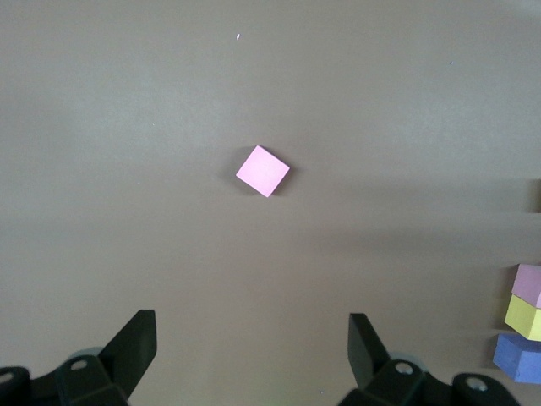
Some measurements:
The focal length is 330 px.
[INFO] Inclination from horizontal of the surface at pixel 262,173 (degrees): 1
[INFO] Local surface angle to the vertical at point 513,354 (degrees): 9
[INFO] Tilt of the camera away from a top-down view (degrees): 10
